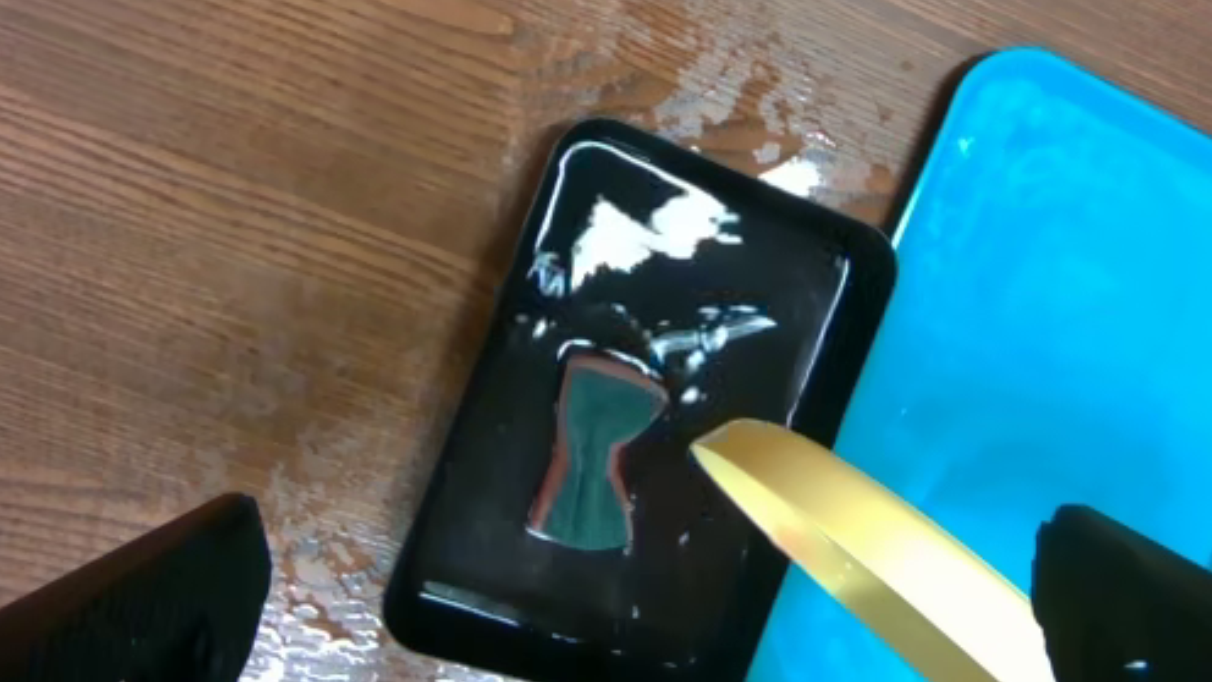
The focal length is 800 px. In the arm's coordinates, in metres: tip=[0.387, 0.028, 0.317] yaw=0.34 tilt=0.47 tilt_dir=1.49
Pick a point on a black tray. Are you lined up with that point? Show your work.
Black tray: at (690, 277)
Spot straight below the gripper: (522, 302)
Error right in the picture: about 0.088 m
Error up in the picture: about 0.012 m
Picture right, in the arm's axes = (cos(yaw), sin(yaw)) = (cos(0.34), sin(0.34)) = (0.943, 0.333)
Picture up, in the arm's axes = (-sin(yaw), cos(yaw)) = (-0.333, 0.943)
Move = error right * picture right + error up * picture up = 0.088 * (0.943, 0.333) + 0.012 * (-0.333, 0.943) = (0.079, 0.041) m
Target = tip + move = (0.387, 0.028) + (0.079, 0.041) = (0.466, 0.069) m
Length of the move = sqrt(0.079^2 + 0.041^2) = 0.089 m
Lined up (within 0.02 m)? 0.089 >= 0.02, so no
